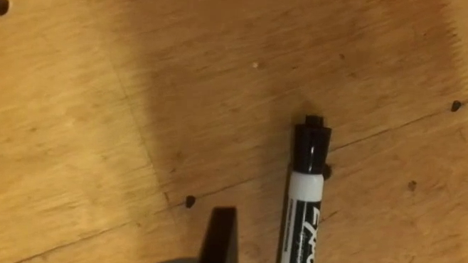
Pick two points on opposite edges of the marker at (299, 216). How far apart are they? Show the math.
Actual size ≈ 1.8 cm
Opposite edges: (284, 214), (319, 219)
Size in the image = √((319 − 284)² + (219 − 214)²) = 35 px
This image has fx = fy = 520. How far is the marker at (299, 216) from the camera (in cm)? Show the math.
Distance = focal length × actual size ÷ size in the image = 520 × 1.8 ÷ 35 = 26.7 cm
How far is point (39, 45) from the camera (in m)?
0.249
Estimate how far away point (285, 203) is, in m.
0.271
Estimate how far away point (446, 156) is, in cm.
27.7
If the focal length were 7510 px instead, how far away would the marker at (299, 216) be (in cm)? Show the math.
Distance = focal length × actual size ÷ size in the image = 7510 × 1.8 ÷ 35 = 386.2 cm
